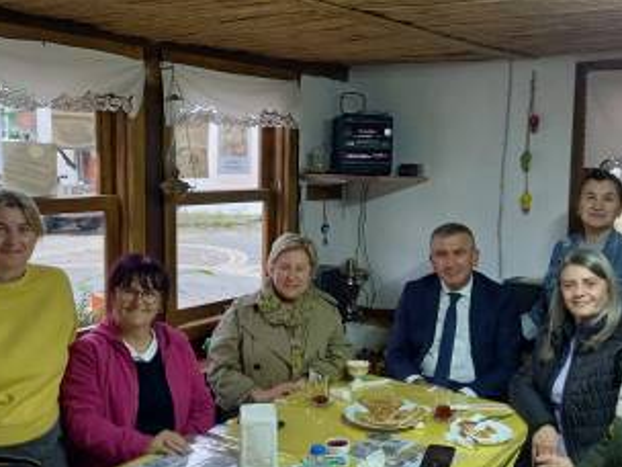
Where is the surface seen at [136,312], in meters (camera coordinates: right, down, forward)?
(-0.57, 0.26, 2.25)

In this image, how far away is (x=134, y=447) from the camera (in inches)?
84.0

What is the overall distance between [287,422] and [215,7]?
153 centimetres

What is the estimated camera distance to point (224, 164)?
3946mm

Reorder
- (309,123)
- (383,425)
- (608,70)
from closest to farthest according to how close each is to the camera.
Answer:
(383,425)
(608,70)
(309,123)

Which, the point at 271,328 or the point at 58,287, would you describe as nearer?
the point at 58,287

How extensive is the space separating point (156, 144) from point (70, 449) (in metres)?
1.67

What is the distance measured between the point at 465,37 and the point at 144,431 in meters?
2.20

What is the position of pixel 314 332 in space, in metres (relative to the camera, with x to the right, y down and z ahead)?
(0.02, 0.40, 2.75)

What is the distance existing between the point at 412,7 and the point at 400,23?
315mm

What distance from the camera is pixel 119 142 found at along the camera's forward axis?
3383mm

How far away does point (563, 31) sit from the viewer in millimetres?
2928

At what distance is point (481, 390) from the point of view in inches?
111

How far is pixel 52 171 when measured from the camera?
311 cm

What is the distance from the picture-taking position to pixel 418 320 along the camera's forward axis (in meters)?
3.02

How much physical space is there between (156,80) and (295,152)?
1.10 m

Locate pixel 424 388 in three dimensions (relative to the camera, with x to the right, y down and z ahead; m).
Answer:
(0.45, 0.60, 2.62)

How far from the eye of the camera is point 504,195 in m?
4.00

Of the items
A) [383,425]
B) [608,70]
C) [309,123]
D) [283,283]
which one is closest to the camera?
[383,425]

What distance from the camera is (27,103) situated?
2860 millimetres

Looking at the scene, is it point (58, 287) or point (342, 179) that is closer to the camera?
point (58, 287)

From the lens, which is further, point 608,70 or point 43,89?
point 608,70

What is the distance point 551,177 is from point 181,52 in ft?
7.09
